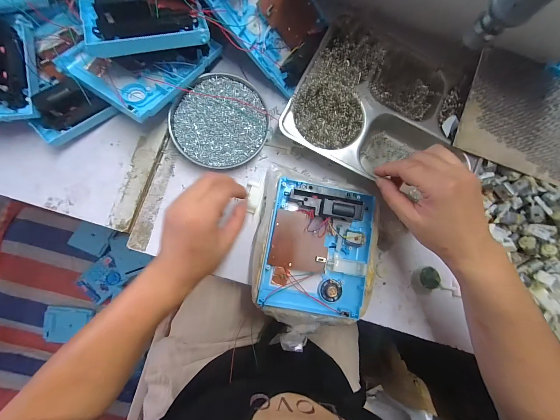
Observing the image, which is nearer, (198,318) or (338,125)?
(338,125)

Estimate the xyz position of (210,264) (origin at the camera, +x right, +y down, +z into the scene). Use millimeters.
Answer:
(-76, 59, 266)

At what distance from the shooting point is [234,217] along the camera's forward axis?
277mm

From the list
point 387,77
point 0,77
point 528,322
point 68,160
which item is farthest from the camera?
point 387,77

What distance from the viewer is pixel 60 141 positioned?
0.313 m

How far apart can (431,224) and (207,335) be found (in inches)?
13.96

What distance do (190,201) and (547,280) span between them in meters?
0.500

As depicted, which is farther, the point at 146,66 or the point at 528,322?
the point at 146,66

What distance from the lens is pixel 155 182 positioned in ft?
1.141

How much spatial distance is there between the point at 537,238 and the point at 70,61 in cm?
67.9

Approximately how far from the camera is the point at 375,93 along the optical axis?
1.141ft

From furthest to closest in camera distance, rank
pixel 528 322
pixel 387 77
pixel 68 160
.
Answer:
pixel 387 77 > pixel 68 160 > pixel 528 322

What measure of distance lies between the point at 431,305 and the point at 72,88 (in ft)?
1.858

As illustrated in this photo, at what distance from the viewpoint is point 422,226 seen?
0.798 ft

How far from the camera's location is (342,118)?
13.33 inches

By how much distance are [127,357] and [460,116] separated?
1.710 ft

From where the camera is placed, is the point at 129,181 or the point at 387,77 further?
the point at 387,77

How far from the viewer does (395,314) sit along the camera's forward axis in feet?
1.163

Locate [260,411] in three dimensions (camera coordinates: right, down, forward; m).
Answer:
(-0.018, 0.182, 0.219)

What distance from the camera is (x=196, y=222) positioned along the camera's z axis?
0.239 metres

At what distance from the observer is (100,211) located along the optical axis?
328mm

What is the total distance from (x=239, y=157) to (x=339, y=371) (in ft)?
1.215

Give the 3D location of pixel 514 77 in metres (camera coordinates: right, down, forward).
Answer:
(0.325, -0.184, 0.336)
